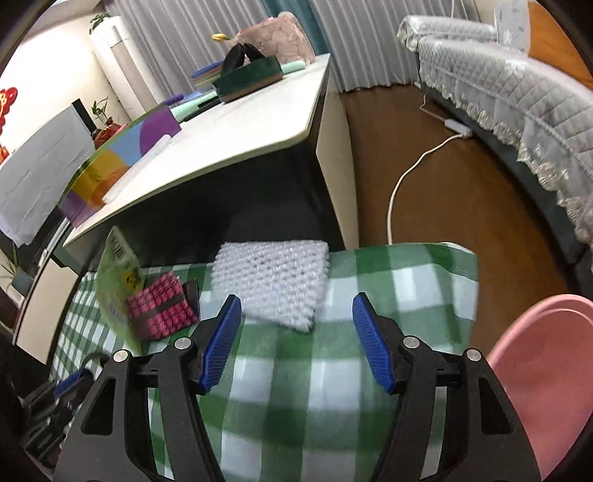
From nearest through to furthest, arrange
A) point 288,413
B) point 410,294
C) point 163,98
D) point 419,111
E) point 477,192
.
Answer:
point 288,413, point 410,294, point 477,192, point 419,111, point 163,98

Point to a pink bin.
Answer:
(549,375)

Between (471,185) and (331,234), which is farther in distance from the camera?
(471,185)

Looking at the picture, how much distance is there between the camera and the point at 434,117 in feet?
2.898

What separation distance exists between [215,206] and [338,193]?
106mm

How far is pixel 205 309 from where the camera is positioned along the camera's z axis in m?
0.191

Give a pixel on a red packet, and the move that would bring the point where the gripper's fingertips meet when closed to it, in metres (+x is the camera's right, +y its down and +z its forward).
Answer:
[161,309], offset (-0.131, 0.026, 0.055)

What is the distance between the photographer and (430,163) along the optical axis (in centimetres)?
67.3

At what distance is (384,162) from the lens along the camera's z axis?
0.757 meters

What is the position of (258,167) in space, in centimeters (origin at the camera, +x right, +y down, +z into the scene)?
(-2.3, -4.6, 13.2)

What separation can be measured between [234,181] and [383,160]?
30.56 inches

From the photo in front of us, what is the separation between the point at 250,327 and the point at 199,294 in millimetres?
72

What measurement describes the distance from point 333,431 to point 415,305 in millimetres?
93

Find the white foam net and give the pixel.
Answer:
(271, 281)

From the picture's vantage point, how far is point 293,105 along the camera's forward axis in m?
0.169

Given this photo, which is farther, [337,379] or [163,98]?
[163,98]

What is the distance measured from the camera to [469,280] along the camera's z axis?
14.4 cm

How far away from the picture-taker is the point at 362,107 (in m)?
1.223

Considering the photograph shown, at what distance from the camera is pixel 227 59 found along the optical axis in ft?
1.403

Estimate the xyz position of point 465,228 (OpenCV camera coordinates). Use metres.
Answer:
(0.437, -0.039, 0.470)
